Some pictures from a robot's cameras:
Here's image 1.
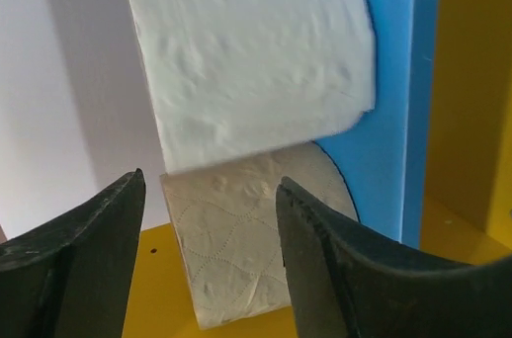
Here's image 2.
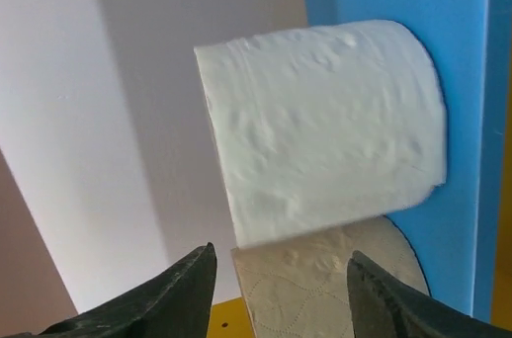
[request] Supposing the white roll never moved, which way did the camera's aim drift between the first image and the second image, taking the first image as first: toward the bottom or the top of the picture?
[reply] the top
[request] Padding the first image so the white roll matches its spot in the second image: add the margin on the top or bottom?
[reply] top
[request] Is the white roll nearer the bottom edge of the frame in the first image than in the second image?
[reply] no
